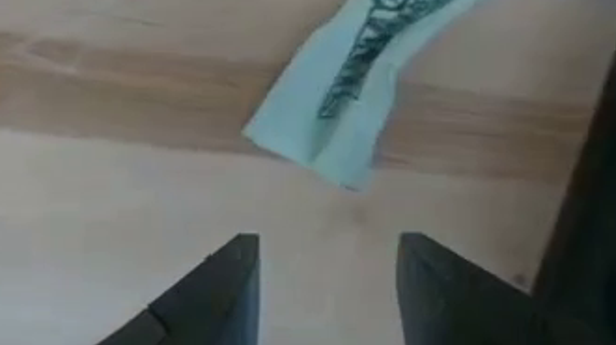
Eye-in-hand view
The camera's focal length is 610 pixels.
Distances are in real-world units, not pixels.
Measured point to point, point [465, 275] and point [2, 105] are 9.1 cm apart.
From the lens, point [447, 166] is about 14.4 cm away.
The camera sees point [81, 265] at a depth of 13.4 cm.
